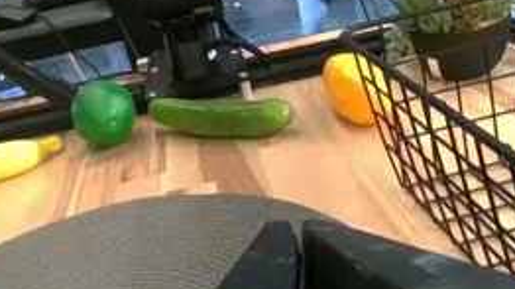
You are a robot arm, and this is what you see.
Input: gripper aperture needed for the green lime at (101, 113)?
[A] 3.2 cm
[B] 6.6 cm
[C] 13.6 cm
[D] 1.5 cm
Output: B
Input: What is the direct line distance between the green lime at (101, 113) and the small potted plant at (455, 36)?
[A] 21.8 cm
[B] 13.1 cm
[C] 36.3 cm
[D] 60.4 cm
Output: C
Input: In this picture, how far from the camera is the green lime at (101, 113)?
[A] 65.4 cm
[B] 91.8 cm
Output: A
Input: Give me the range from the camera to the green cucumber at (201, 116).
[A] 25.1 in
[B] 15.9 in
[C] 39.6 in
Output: A
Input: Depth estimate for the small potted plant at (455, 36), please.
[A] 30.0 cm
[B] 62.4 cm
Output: B
